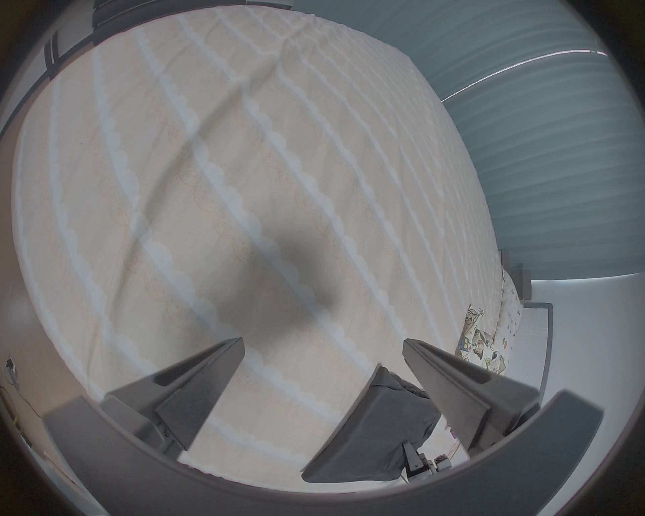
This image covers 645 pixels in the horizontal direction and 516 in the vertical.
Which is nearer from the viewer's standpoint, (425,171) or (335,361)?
(335,361)

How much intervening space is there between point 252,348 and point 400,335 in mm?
214

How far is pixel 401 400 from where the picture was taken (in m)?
0.22

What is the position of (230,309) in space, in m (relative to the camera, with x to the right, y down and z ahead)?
(-0.075, 0.043, 0.132)

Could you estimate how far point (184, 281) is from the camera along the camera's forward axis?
11.6cm

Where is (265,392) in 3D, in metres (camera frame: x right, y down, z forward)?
(-0.054, 0.130, 0.138)

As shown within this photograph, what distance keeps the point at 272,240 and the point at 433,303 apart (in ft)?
1.03

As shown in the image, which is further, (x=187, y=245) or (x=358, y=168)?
(x=358, y=168)

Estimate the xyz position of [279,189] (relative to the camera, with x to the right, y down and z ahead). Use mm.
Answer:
(-41, -67, 161)

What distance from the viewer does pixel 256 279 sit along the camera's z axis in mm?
146

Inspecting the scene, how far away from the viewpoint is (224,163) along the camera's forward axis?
0.14 meters

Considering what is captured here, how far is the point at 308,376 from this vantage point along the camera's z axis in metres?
0.16

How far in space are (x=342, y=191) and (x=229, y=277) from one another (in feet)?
0.50

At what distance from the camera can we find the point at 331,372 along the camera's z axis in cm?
17.6

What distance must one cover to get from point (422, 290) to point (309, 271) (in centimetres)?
22.1

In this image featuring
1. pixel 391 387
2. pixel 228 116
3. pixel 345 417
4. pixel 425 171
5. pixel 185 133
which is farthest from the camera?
pixel 425 171

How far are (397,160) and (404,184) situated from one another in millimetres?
48

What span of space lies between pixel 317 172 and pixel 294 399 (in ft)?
0.81

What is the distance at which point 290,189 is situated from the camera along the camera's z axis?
0.546 ft

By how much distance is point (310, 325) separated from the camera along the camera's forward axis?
0.17m

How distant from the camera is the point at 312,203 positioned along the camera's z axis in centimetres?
17.8

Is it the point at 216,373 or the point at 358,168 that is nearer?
the point at 216,373

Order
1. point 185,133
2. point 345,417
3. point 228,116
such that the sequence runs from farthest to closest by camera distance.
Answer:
point 345,417 > point 228,116 > point 185,133
